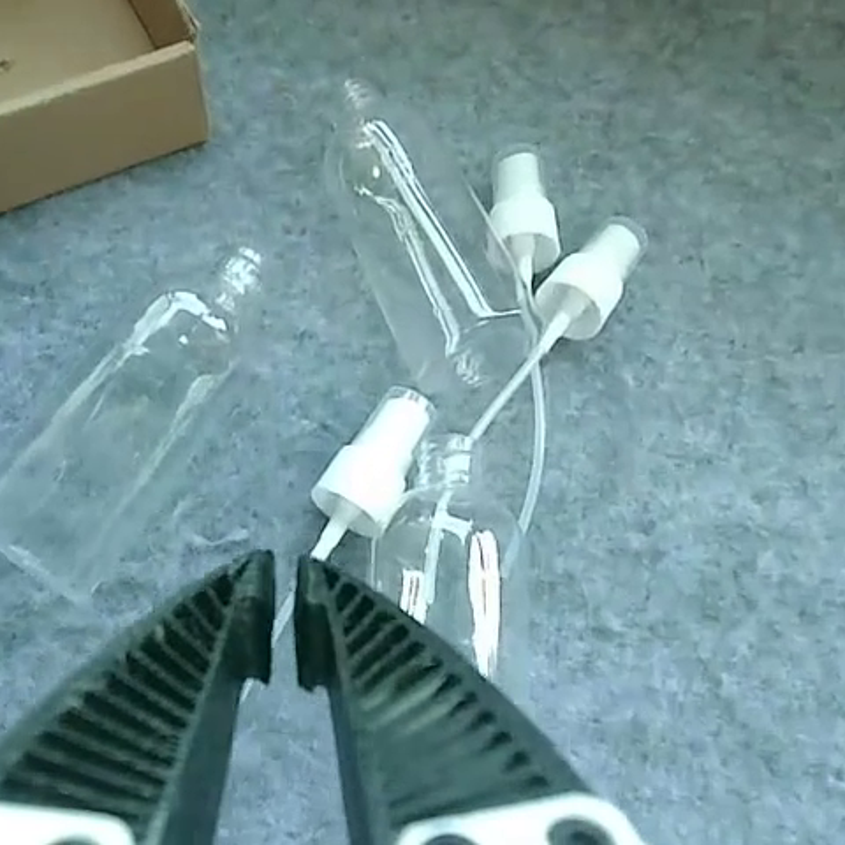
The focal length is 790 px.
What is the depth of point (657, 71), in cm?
30.6
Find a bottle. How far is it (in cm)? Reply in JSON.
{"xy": [80, 492], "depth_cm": 23.4}
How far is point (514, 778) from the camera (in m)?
0.081
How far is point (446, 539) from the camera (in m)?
0.229
